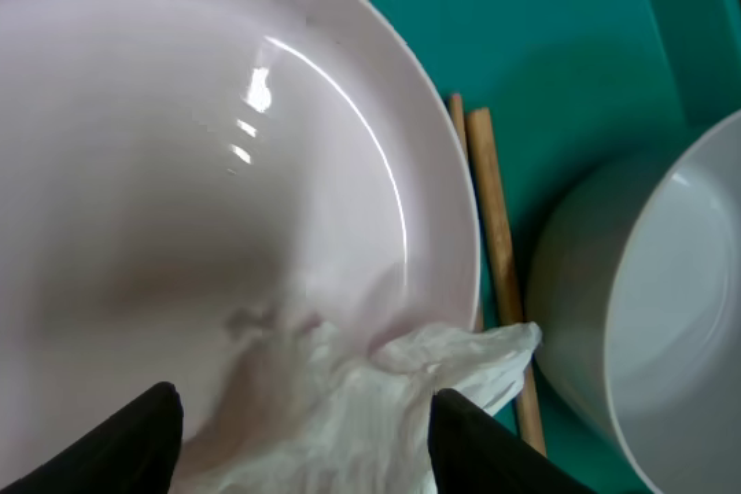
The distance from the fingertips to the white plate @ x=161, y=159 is 0.08 m.
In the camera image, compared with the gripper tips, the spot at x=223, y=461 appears lower.
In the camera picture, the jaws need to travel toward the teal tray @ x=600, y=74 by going up.
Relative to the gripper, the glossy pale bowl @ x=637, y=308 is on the right.
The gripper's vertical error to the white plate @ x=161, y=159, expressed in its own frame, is 0.04 m up.
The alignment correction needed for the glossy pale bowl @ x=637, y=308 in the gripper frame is 0.12 m right and 0.02 m down.
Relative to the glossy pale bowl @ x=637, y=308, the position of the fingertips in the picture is lower.
